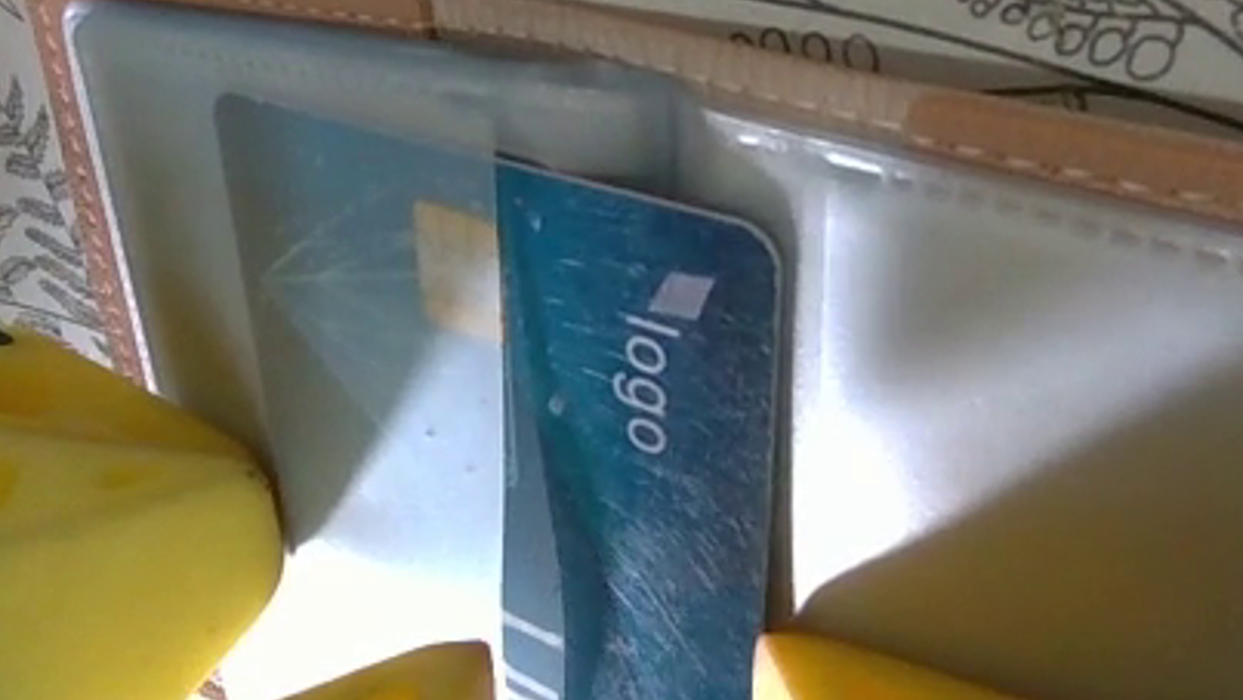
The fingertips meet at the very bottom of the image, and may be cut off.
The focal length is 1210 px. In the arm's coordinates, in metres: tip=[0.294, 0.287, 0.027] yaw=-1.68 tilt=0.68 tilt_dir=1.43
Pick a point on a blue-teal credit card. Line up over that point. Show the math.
Blue-teal credit card: pixel (655, 424)
Going straight down, the gripper lands at: (684, 641)
Error right in the picture ≈ -0.003 m
Error up in the picture ≈ 0.020 m
Picture right, in the arm's axes = (cos(yaw), sin(yaw)) = (cos(-1.68), sin(-1.68)) = (-0.109, -0.994)
Picture up, in the arm's axes = (-sin(yaw), cos(yaw)) = (0.994, -0.109)
Move = error right · picture right + error up · picture up = -0.003 · (-0.109, -0.994) + 0.020 · (0.994, -0.109) = (0.020, 0.001) m
Goal = tip + move = (0.294, 0.287) + (0.020, 0.001) = (0.314, 0.288) m
Length of the move = √(0.020² + 0.001²) = 0.02002 m
Lined up before moving (within 0.02 m)? 0.02002 ≥ 0.02, so no
